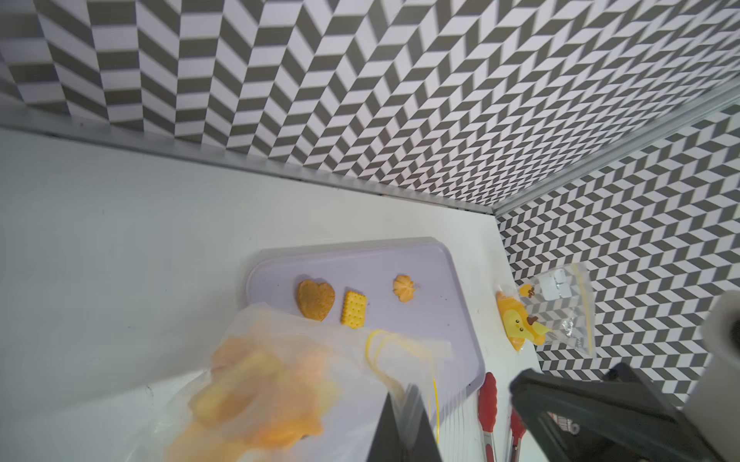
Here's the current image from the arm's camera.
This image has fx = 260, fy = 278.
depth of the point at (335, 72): 29 centimetres
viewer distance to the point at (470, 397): 49 centimetres
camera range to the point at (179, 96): 27 centimetres
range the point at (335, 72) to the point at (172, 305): 28 centimetres
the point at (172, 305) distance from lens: 26 centimetres
